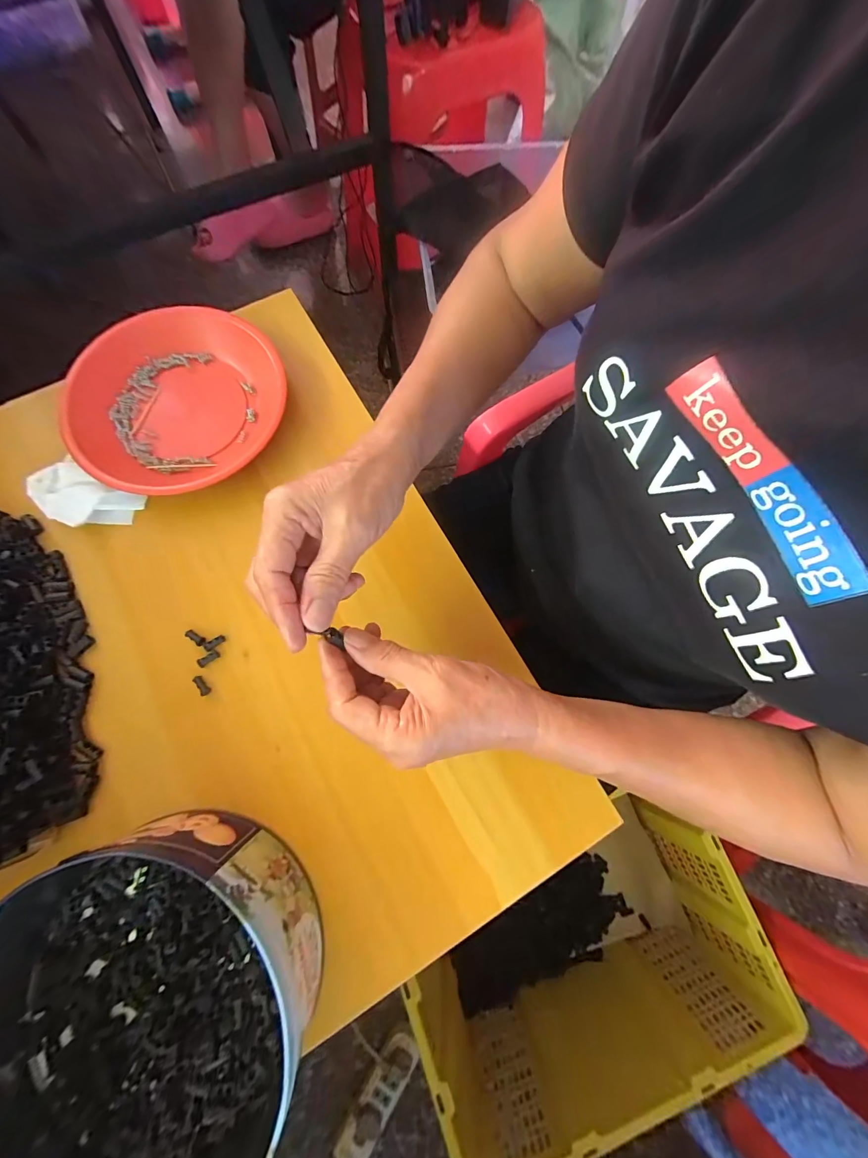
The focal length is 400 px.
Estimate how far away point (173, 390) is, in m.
0.351
